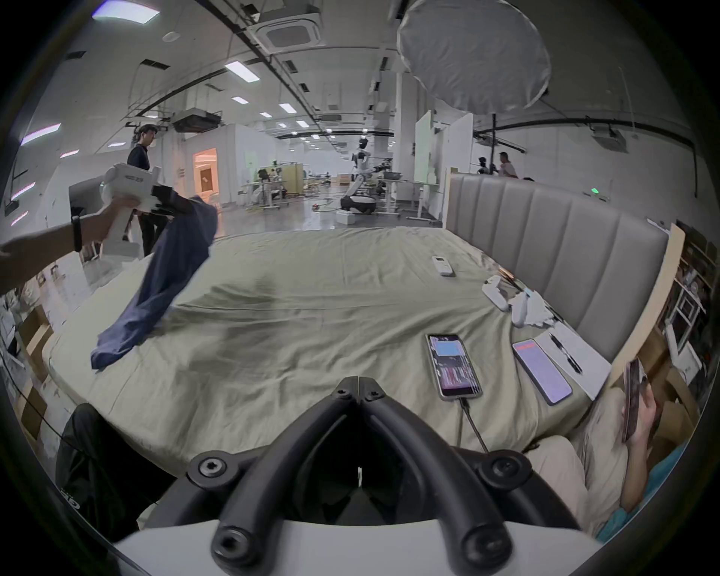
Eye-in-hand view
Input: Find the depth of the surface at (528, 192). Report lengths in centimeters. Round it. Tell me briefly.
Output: Somewhere near 52 centimeters.
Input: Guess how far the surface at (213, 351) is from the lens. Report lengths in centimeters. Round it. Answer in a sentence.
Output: The camera is 34 centimeters from the surface at (213, 351).
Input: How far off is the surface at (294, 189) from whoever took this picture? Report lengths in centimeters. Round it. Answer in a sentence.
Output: It's 645 centimeters away.
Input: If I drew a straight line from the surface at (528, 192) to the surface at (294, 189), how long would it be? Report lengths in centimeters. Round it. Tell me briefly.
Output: About 719 centimeters, straight-line.
